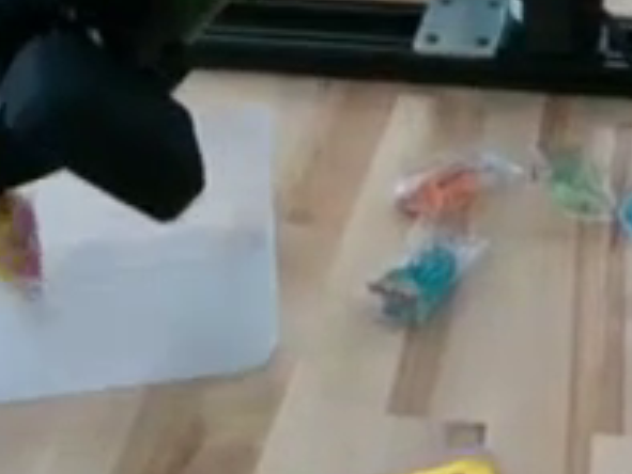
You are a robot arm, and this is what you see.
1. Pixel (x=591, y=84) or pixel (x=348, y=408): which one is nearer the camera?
pixel (x=348, y=408)
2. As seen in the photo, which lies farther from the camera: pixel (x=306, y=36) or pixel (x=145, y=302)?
pixel (x=306, y=36)
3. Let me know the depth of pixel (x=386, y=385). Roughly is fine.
around 45 cm
